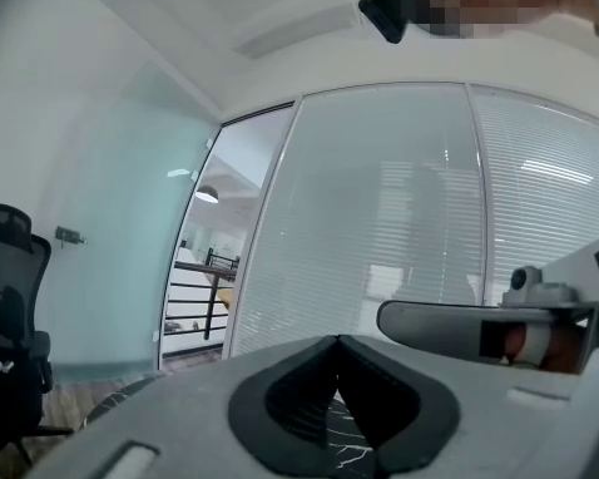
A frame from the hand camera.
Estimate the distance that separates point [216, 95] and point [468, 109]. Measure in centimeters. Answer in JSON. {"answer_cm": 219.4}
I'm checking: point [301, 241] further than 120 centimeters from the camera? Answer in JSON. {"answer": false}
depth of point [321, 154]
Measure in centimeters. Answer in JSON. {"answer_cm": 102.7}
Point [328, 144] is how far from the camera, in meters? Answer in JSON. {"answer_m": 1.024}
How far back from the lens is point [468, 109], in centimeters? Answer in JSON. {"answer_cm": 66.8}
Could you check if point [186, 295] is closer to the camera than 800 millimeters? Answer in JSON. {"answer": false}
